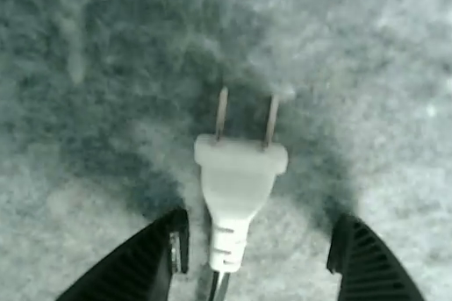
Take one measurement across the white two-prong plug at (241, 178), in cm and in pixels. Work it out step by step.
True span: about 2.3 cm
Edge pixels: (201, 184), (283, 172)
Span in pixels = sqrt((283 - 201)^2 + (184 - 172)^2) = 83 px
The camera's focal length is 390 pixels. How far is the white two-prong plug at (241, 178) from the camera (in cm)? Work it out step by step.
Depth = focal length * true span / span in pixels = 390 * 2.3 / 83 = 10.8 cm
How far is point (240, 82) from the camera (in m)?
0.100
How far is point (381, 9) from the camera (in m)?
0.094
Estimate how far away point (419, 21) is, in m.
0.095
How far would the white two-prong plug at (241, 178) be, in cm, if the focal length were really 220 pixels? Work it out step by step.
Depth = focal length * true span / span in pixels = 220 * 2.3 / 83 = 6.1 cm
